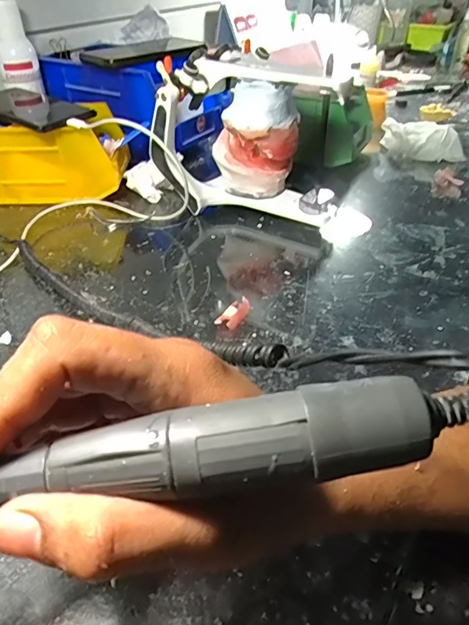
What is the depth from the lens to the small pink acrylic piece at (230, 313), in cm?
37.9
